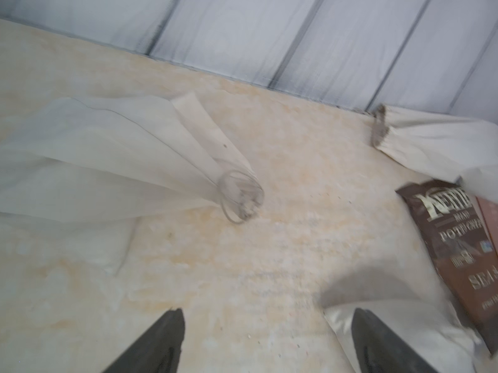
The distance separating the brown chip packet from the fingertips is 43.9cm.
